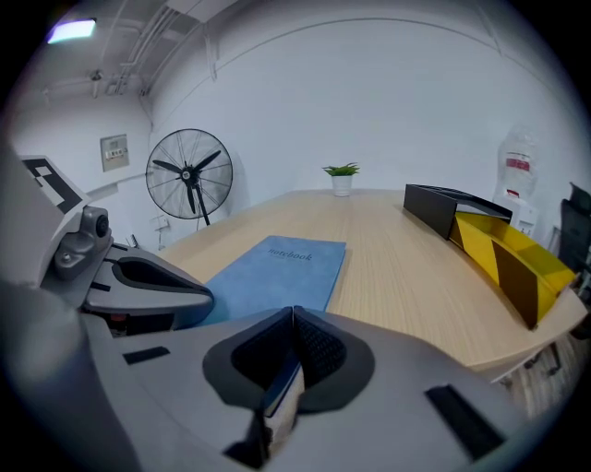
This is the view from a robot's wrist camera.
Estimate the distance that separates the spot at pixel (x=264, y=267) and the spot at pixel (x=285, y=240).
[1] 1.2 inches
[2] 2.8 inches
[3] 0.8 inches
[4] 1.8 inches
2
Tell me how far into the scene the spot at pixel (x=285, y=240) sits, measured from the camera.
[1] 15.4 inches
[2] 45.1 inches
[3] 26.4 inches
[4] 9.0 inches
4
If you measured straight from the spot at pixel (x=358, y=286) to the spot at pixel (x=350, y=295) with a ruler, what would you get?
0.7 inches
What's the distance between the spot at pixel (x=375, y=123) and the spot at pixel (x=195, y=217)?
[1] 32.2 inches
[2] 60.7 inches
2
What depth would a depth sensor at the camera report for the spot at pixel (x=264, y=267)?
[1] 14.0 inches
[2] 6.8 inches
2
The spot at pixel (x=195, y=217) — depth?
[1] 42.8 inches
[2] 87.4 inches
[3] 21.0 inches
1
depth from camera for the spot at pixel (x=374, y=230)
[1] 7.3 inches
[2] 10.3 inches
2
